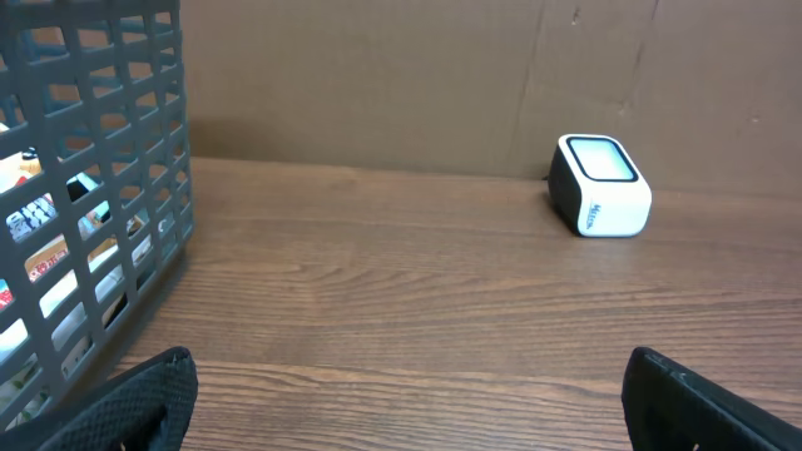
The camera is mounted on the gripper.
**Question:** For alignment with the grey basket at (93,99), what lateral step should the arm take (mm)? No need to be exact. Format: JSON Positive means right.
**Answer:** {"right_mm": -180}

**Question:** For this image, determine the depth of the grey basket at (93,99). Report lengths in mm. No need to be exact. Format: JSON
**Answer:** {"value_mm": 234}

